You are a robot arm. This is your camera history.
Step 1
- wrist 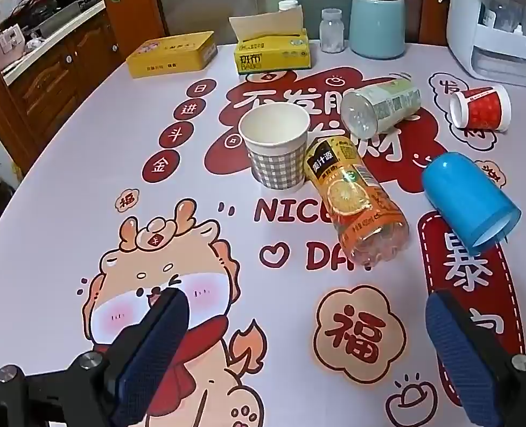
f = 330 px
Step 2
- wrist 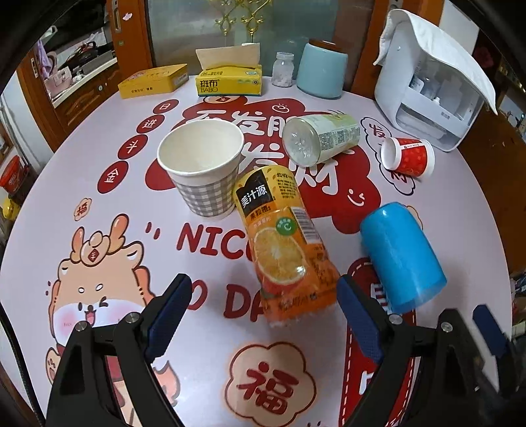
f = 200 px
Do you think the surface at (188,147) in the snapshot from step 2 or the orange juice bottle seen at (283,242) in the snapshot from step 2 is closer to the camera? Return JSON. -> {"value": "orange juice bottle seen at (283,242) in the snapshot from step 2"}
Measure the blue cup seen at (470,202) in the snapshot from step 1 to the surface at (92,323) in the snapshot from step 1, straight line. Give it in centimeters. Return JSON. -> {"value_cm": 39.8}
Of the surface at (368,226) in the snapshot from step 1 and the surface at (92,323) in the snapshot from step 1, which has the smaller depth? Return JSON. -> {"value": "surface at (368,226) in the snapshot from step 1"}
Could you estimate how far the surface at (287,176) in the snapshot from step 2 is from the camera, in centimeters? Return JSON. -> {"value_cm": 17.1}
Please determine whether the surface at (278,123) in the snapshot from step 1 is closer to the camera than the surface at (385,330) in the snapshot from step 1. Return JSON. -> {"value": false}
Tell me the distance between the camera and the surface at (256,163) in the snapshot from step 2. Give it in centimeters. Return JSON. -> {"value_cm": 25.6}
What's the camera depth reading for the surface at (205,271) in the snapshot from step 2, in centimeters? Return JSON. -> {"value_cm": 18.3}
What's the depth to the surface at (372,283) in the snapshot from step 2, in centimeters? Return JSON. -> {"value_cm": 18.5}
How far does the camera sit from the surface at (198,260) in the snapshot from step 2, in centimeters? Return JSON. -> {"value_cm": 18.7}
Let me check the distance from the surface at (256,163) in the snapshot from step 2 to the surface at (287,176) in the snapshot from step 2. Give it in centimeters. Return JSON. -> {"value_cm": 9.7}
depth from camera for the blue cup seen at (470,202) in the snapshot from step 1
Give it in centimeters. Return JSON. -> {"value_cm": 26.8}
